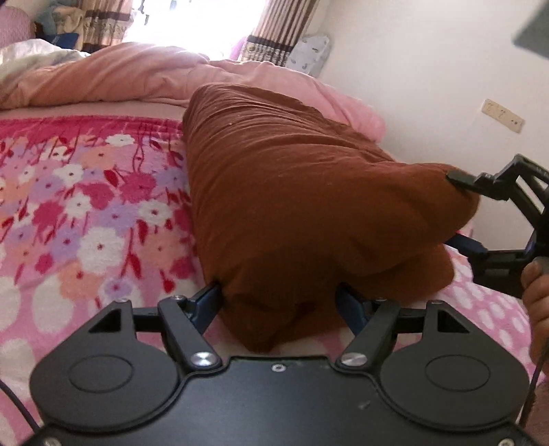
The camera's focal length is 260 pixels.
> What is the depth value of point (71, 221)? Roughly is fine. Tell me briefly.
Estimated at 8 inches.
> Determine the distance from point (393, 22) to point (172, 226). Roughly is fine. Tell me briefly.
Straight line: 84 inches.
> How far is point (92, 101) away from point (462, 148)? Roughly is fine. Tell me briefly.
Close to 64 inches.
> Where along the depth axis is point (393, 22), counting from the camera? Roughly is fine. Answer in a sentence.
The depth is 53 inches.
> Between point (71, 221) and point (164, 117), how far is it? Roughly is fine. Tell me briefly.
Around 17 inches.
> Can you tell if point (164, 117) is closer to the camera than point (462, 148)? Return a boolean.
true
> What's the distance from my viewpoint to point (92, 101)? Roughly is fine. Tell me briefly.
About 20 inches from the camera.
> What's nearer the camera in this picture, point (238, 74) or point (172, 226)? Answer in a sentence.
That's point (172, 226).
